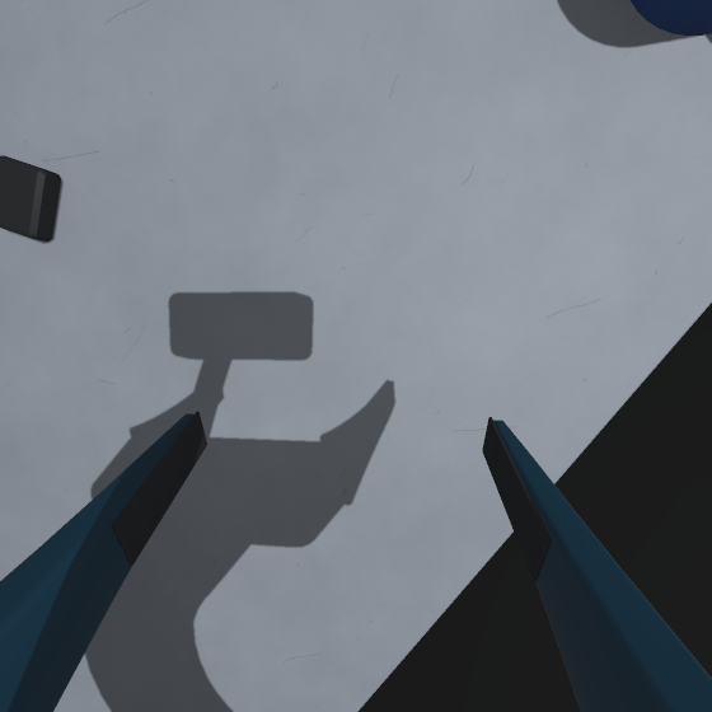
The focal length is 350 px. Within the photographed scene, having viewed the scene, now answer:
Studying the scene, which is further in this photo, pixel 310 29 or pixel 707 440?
pixel 707 440

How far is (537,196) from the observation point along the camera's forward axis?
0.175m

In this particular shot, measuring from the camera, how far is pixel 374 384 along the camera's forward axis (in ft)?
0.651

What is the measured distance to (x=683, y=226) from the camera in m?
0.171

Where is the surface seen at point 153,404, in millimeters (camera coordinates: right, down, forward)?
(-122, 30, 214)

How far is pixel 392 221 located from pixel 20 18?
221 millimetres

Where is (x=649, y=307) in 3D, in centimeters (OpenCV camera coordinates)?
(14.7, -2.5, 17.8)

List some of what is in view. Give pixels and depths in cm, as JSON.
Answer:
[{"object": "charger", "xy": [28, 198], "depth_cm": 18.6}]

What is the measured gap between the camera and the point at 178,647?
0.794 feet

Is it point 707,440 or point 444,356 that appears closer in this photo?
point 444,356

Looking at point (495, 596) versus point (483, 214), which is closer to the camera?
point (483, 214)

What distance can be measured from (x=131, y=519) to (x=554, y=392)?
0.630ft

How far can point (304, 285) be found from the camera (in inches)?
7.60

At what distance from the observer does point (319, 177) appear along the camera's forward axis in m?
0.183

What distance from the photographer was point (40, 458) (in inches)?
8.97

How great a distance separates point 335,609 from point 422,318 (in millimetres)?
191

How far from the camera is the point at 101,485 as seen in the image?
227mm
